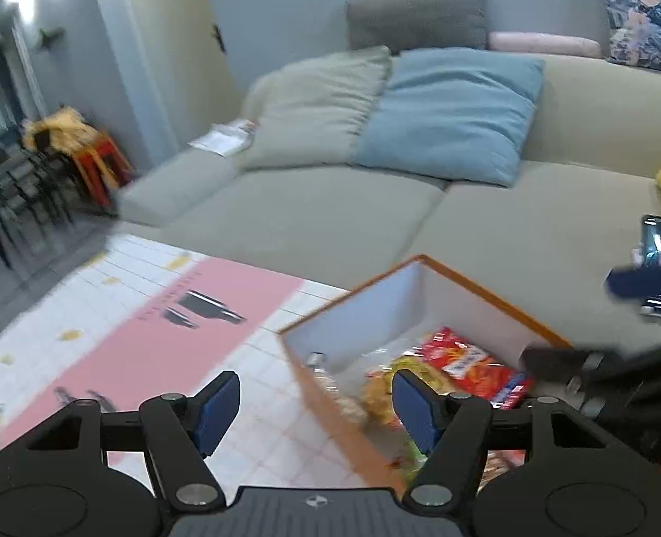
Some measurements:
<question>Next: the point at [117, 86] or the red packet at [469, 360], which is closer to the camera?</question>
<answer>the red packet at [469, 360]</answer>
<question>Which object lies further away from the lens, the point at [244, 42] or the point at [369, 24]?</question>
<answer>the point at [244, 42]</answer>
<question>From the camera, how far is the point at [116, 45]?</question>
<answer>2.08 m</answer>
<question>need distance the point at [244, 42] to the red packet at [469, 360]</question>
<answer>1.76 m</answer>
